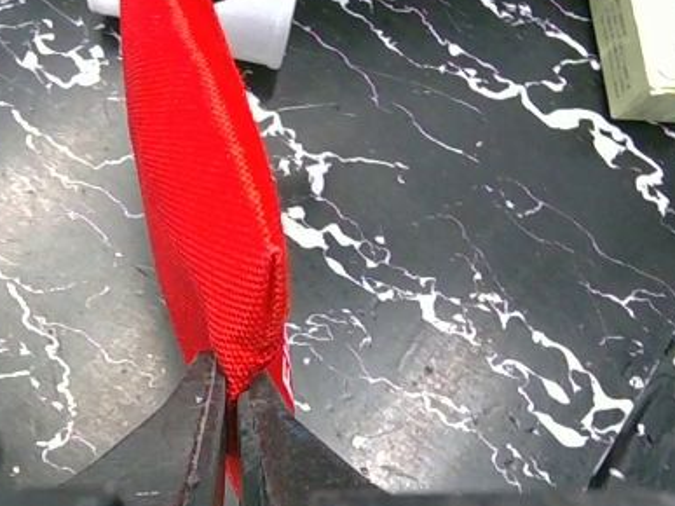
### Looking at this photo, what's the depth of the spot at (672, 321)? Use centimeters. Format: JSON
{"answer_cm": 36.7}

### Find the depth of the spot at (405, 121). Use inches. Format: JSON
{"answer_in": 14.6}

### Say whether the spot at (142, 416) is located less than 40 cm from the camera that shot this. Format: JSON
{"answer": true}

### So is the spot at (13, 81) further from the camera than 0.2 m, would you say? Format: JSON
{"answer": true}

